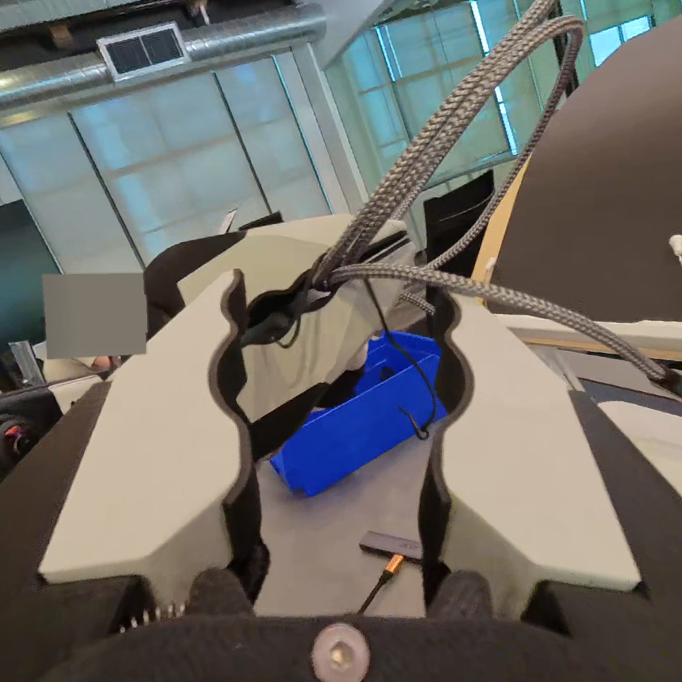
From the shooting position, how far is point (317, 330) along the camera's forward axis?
16.3cm

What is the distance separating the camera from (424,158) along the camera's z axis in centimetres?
11.9

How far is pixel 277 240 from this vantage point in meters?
0.163

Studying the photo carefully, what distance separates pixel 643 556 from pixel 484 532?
20 millimetres

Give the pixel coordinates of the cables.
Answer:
(461,139)

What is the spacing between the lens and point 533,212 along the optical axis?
51.8 centimetres

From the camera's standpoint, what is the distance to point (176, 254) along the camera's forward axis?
187 millimetres

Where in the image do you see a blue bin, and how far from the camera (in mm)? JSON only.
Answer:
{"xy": [356, 430], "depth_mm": 655}

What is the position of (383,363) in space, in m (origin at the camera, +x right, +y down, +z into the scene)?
(0.080, 0.039, 0.883)

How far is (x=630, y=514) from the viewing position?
0.227 feet

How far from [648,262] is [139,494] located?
17.11 inches

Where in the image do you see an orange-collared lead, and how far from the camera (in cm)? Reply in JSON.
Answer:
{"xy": [393, 566], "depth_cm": 46.9}

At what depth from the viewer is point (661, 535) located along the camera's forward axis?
0.067m

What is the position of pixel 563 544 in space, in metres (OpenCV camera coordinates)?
(0.030, 0.027, 0.065)

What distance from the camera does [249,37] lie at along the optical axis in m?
4.444
